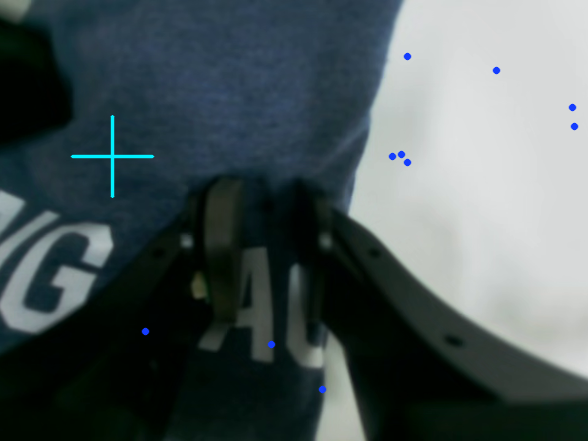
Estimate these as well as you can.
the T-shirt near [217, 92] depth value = 0.112 m
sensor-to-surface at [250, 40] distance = 0.115 m
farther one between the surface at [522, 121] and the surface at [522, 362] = The surface at [522, 121]
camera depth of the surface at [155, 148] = 0.111 m
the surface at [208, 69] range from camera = 0.112 m
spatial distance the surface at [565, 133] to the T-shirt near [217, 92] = 0.124 m
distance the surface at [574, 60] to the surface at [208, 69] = 0.135 m
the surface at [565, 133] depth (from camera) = 0.127 m
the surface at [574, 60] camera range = 0.132 m
